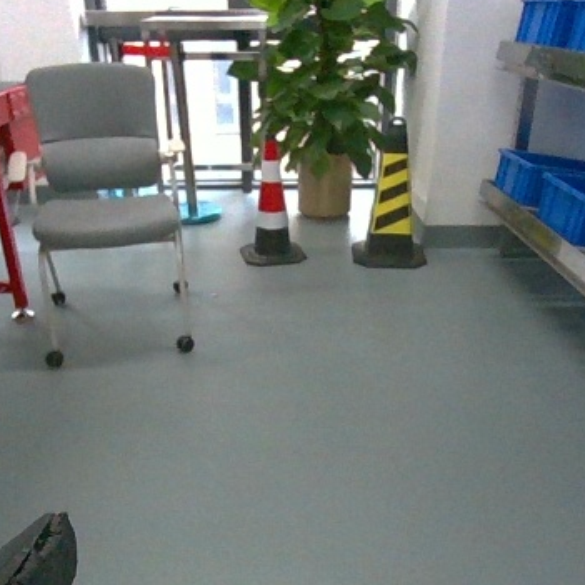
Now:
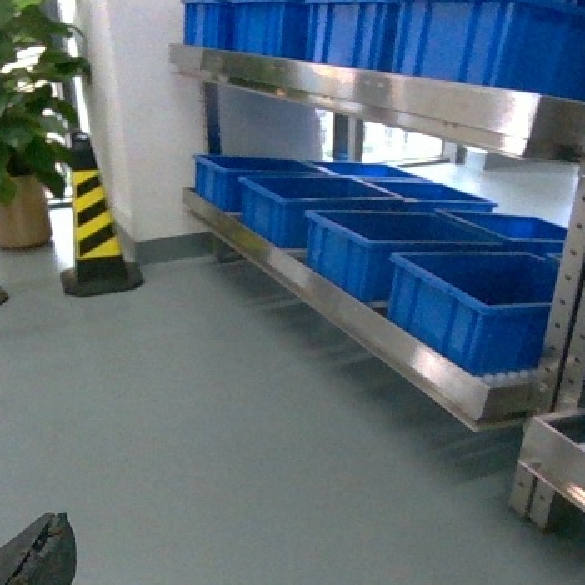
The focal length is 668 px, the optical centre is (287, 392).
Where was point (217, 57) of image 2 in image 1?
[547, 54]
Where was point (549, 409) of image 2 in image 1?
out of view
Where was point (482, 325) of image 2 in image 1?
out of view
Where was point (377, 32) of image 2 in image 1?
out of view
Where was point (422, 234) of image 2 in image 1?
out of view
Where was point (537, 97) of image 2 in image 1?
out of view
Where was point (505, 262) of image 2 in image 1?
out of view
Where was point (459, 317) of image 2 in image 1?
out of view
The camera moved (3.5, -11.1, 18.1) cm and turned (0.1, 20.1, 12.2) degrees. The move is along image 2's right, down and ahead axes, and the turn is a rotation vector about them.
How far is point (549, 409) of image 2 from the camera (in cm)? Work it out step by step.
Same point in image 1: out of view, so can't triangulate
Estimated depth ≈ 134.9 cm
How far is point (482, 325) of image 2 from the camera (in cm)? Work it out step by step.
Same point in image 1: out of view, so can't triangulate
Estimated depth ≈ 134.4 cm
